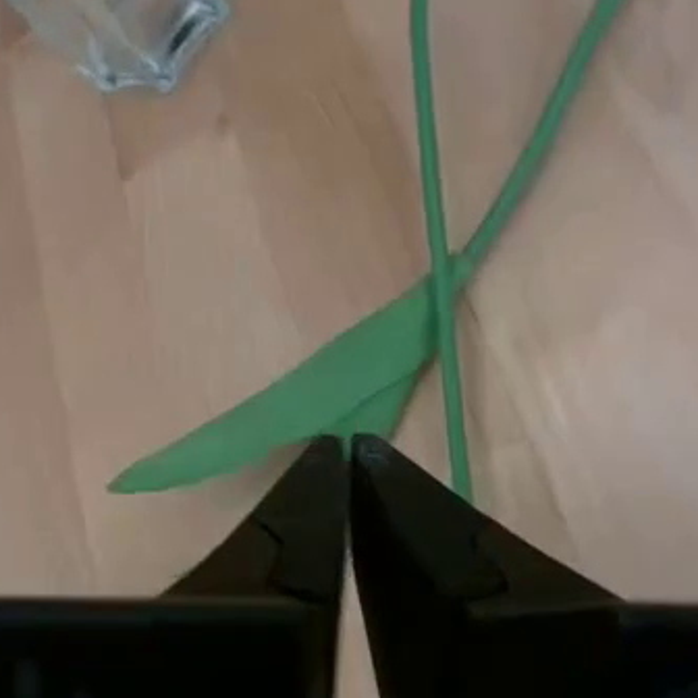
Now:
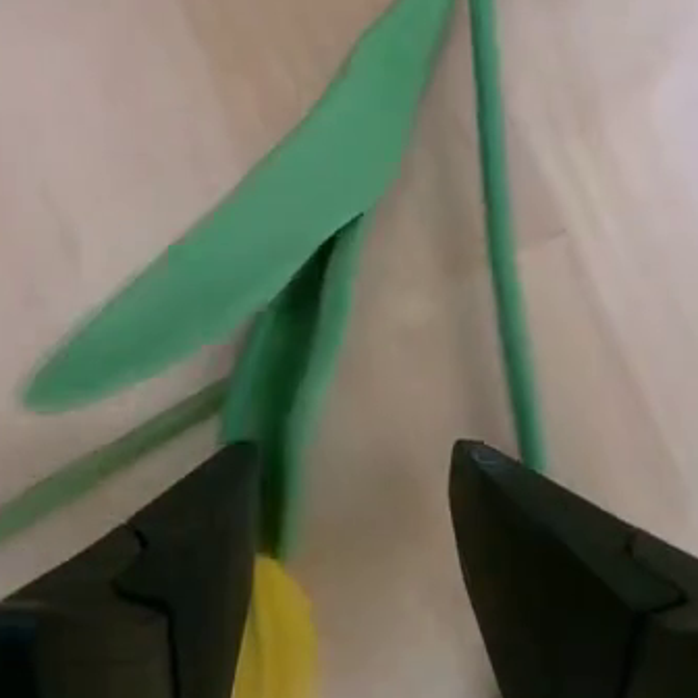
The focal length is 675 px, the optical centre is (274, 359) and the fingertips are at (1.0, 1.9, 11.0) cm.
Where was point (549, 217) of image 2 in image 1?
[515, 427]
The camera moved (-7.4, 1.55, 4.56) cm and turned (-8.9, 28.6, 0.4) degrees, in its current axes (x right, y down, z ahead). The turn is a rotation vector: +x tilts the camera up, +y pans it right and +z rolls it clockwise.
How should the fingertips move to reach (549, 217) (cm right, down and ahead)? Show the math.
Same point in image 1: (515, 427)
Lens distortion: small
Corrected for the turn = (515, 427) rotated by (8.9, -28.6, -0.4) degrees = (167, 319)
Disparity in x = 167 - 549 = -382 px
Pixels from centre = 167 - 274 = -107 px
Depth = (focal length × move right - pixels from centre × move ahead) / disparity = (675 × (-7.4) - (-107) × 4.56) / (-382) = (-4995 - (-487.92)) / (-382) = -4507.08 / (-382) = 11.8 cm
Right of the camera = (x - centre x) × depth / focal length = (549 - 274) × 11.8 / 675 = 4.8 cm
Down from the camera = (y - centre y) × depth / focal length = (217 - 359) × 11.8 / 675 = -2.5 cm
From the fingertips = (right, down, depth) - fingertips = (4.8, -2.5, 11.8) - (1.0, 1.9, 11.0) = (3.8, -4.4, 0.8) cm
Would the fingertips close on that exact spot? no
